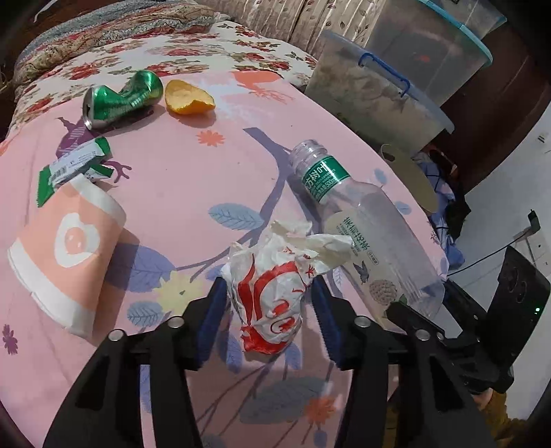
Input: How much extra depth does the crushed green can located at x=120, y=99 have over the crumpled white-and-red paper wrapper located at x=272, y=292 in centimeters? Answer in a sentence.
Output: From the camera, the crushed green can located at x=120, y=99 is more distant than the crumpled white-and-red paper wrapper located at x=272, y=292 by 5.6 cm.
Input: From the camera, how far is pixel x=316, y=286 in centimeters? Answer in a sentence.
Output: The camera sees pixel x=316, y=286 at a depth of 10.9 cm.
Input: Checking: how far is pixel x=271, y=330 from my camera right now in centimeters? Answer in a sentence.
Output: From where the picture was taken, pixel x=271, y=330 is about 10.8 cm away.
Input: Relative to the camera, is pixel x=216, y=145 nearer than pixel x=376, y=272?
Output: No.
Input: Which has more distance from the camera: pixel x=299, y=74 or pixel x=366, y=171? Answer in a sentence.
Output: Of pixel x=366, y=171 and pixel x=299, y=74, the one farther from the camera is pixel x=299, y=74.
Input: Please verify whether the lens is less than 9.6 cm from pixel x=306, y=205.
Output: No.
